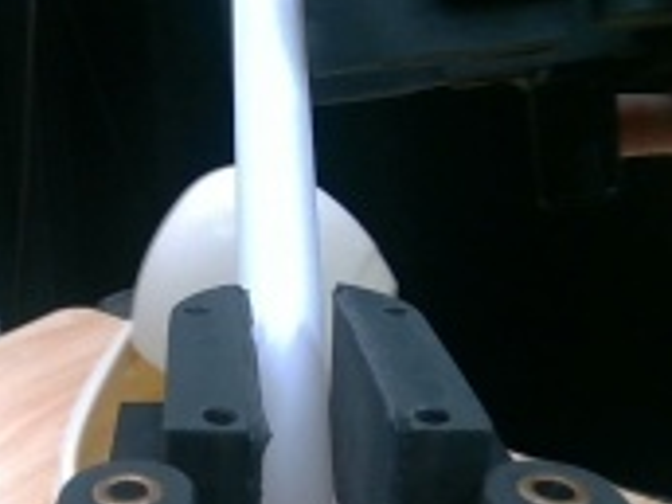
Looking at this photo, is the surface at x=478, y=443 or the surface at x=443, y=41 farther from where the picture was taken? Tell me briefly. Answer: The surface at x=443, y=41.
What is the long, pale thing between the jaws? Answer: A white rod
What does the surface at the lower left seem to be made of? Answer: Light wood
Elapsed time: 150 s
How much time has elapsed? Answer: 150 s
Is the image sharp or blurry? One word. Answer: Blurry
